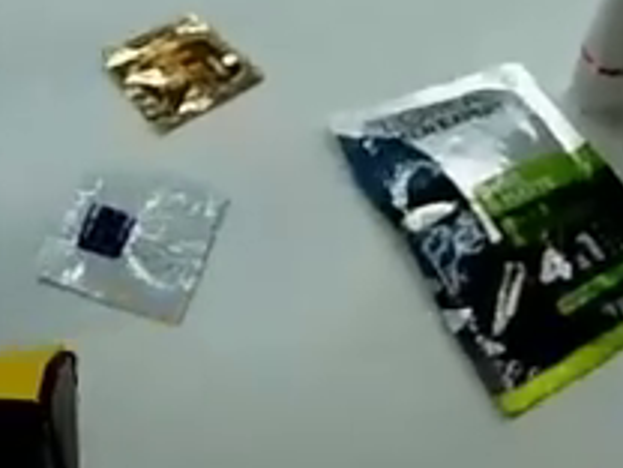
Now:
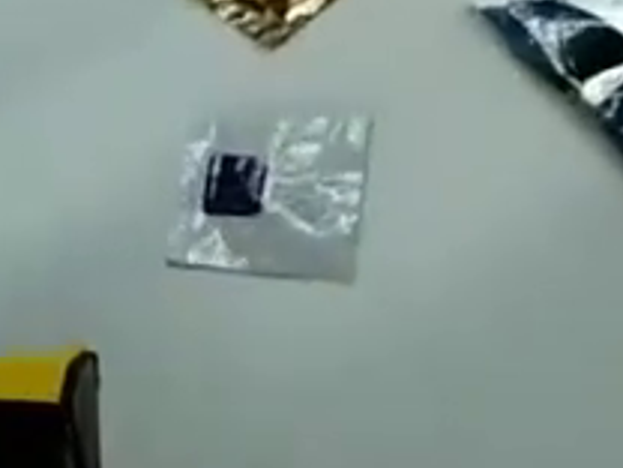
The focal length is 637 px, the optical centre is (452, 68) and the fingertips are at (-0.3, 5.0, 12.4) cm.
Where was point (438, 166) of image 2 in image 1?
[270, 253]
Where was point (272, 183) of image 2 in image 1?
[136, 236]
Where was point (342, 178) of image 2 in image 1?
[192, 245]
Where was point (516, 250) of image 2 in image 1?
[317, 333]
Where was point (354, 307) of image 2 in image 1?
[175, 348]
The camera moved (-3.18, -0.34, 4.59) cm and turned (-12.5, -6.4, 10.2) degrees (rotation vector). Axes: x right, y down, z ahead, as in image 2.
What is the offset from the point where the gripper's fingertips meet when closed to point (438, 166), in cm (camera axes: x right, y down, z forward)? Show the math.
In image 1: (270, 253)
Lens distortion: too large to triangulate
Depth by eye ≈ 21.6 cm
Right of the camera = (x - centre x) · depth / focal length = (438 - 452) · 21.6 / 637 = -0.5 cm
Down from the camera = (y - centre y) · depth / focal length = (166 - 68) · 21.6 / 637 = 3.3 cm
From the fingertips = (right, down, depth) - fingertips = (-0.5, 3.3, 21.6) - (-0.3, 5.0, 12.4) = (-0.2, -1.7, 9.2) cm
Would the fingertips close on that exact spot? no
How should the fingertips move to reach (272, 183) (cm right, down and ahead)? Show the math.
In image 1: (136, 236)
Lens distortion: too large to triangulate
Depth by eye ≈ 21.0 cm
Right of the camera ≈ -6.2 cm
Down from the camera ≈ 3.9 cm
From the fingertips = (right, down, depth) - fingertips = (-6.2, 3.9, 21.0) - (-0.3, 5.0, 12.4) = (-5.9, -1.1, 8.6) cm
Would the fingertips close on that exact spot? no
